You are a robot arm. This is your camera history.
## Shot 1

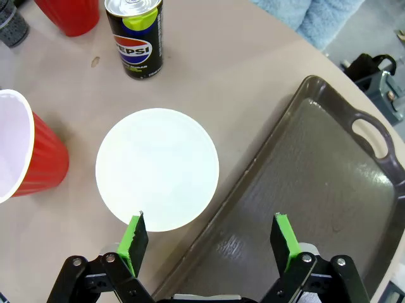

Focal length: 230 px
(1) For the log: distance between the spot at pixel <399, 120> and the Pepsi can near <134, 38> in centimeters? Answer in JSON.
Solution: {"answer_cm": 140.3}
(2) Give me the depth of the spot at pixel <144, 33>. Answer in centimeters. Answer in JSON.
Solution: {"answer_cm": 17.7}
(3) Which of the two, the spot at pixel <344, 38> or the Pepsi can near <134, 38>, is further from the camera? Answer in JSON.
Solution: {"answer": "spot at pixel <344, 38>"}
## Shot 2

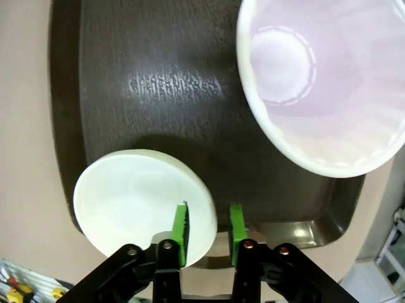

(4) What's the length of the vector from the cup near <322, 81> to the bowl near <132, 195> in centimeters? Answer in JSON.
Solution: {"answer_cm": 17.7}
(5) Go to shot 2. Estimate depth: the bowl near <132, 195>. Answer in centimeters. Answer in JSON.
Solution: {"answer_cm": 17.8}
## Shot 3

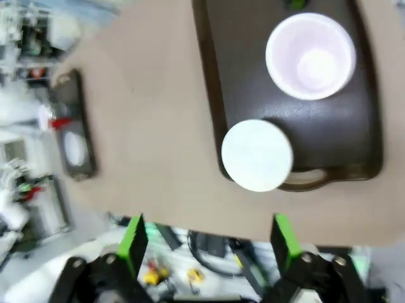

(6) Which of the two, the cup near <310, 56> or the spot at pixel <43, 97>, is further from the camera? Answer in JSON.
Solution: {"answer": "spot at pixel <43, 97>"}
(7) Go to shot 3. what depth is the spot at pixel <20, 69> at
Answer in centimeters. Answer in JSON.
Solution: {"answer_cm": 216.6}
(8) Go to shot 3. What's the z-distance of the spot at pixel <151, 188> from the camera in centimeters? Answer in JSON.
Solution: {"answer_cm": 58.9}
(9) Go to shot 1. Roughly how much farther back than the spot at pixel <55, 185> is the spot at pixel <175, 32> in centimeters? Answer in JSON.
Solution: {"answer_cm": 6.0}
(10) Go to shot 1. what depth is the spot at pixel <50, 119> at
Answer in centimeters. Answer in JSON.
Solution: {"answer_cm": 24.0}
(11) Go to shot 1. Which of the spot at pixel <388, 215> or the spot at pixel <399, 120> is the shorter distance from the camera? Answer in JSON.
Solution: {"answer": "spot at pixel <388, 215>"}
